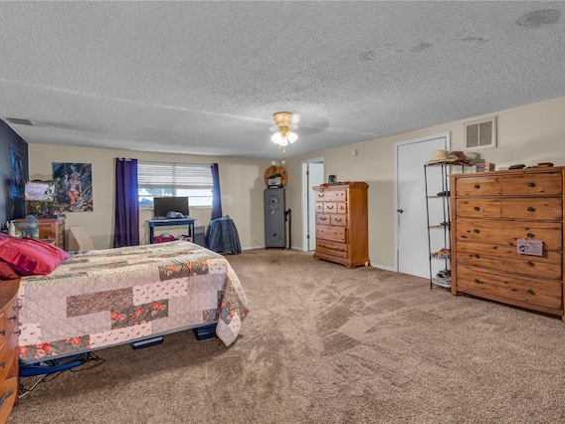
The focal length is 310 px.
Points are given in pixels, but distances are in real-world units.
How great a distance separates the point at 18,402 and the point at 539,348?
11.8 feet

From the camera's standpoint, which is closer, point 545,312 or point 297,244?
point 545,312

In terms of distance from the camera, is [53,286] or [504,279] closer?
[53,286]

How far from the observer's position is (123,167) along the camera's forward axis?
5.77 metres

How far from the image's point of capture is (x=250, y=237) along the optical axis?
7314 millimetres

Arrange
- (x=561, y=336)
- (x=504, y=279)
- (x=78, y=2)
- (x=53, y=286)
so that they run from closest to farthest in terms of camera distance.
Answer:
(x=78, y=2)
(x=53, y=286)
(x=561, y=336)
(x=504, y=279)

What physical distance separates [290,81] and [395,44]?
33.6 inches

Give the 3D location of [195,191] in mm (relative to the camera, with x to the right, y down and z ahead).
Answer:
(-1897, -443, 6687)

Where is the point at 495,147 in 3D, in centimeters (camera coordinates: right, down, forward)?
(253, -76, 382)

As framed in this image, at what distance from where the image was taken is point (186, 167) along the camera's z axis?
657cm

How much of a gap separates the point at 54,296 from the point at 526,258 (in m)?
4.10

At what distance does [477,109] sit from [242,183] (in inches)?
189

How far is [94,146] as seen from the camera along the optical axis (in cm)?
540

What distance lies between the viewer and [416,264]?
4.77m

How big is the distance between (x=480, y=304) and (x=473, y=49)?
263cm

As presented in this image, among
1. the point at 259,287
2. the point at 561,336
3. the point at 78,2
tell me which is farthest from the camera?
the point at 259,287

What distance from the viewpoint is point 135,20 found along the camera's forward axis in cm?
167

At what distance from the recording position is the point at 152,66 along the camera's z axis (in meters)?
2.24

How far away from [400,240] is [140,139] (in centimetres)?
439

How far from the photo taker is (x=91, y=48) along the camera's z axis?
1949 mm

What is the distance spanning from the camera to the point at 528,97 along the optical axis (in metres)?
3.25

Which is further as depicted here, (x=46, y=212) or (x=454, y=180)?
(x=46, y=212)

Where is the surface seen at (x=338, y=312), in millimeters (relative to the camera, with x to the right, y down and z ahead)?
(575, 1032, 3241)
